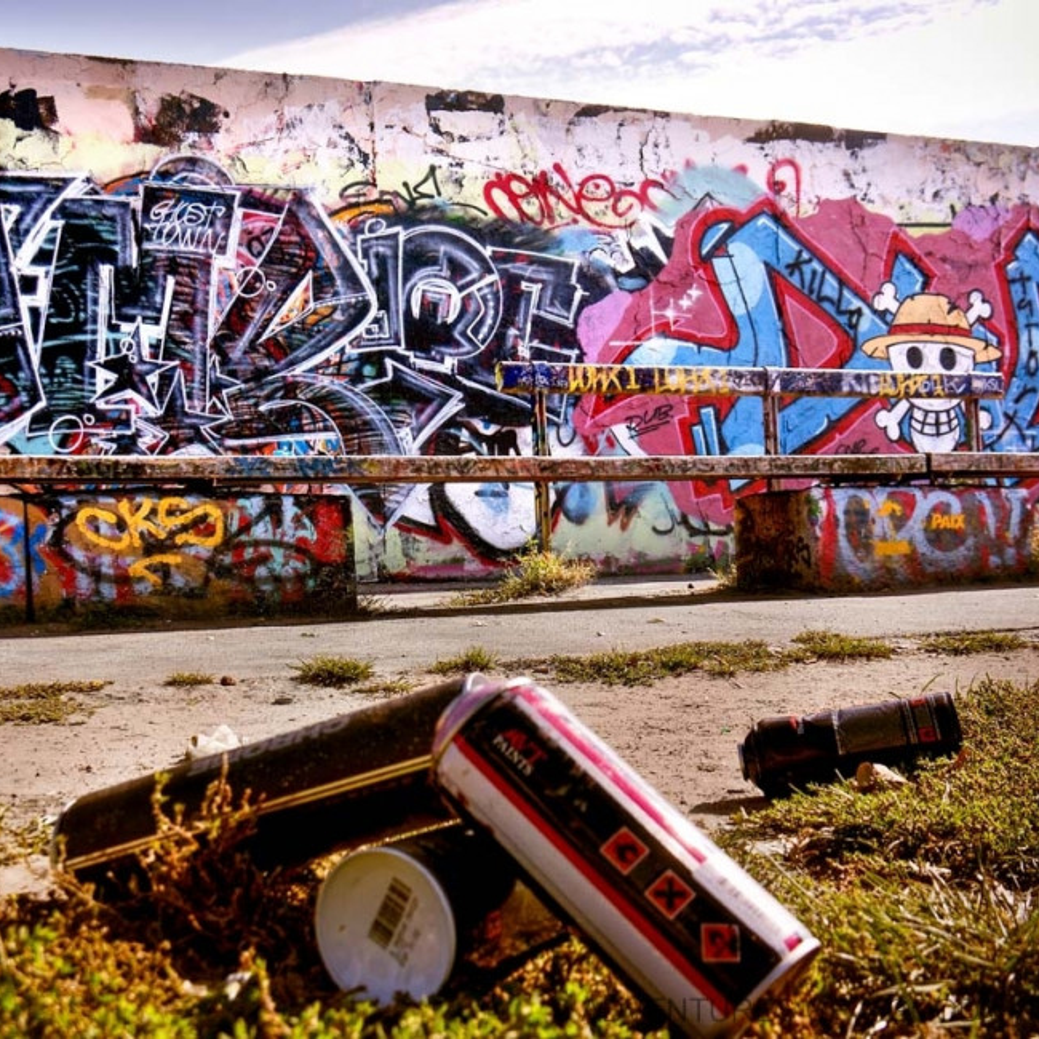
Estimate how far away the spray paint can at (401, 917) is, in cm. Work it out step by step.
Endpoints: (315, 899), (508, 898)
Actual size ≈ 26.2 cm
Size in pixels = √((508 - 315)² + (899 - 898)²) = 193 px
Focal length ≈ 1010 px
Distance from the camera = focal length × actual size / size in pixels = 1010 × 26.2 / 193 = 137.1 cm
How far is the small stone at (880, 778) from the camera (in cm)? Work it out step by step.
Endpoints: (854, 775), (908, 781)
Actual size ≈ 12.5 cm
Size in pixels = √((908 - 854)² + (781 - 775)²) = 54 px
Distance from the camera = focal length × actual size / size in pixels = 1010 × 12.5 / 54 = 233.8 cm
